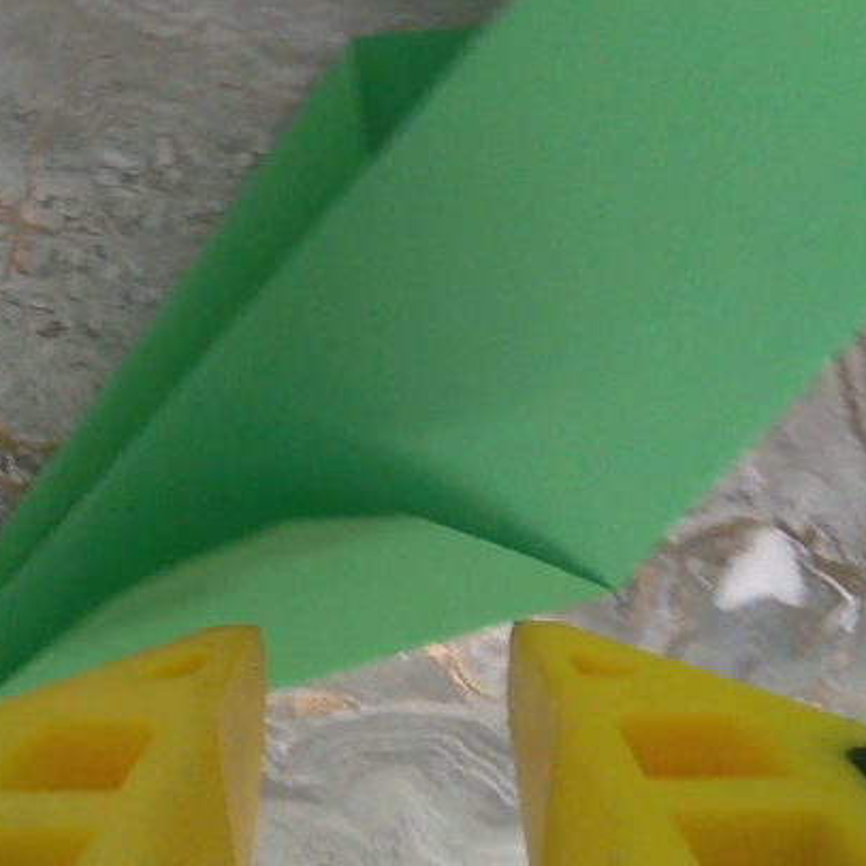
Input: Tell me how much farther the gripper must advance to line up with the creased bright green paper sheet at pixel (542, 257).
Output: It's 45mm.
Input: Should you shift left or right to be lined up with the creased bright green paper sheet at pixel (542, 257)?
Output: Easy: right.
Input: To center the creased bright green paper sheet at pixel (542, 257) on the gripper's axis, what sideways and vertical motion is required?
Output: Move the gripper 23mm to the right and 33mm up.
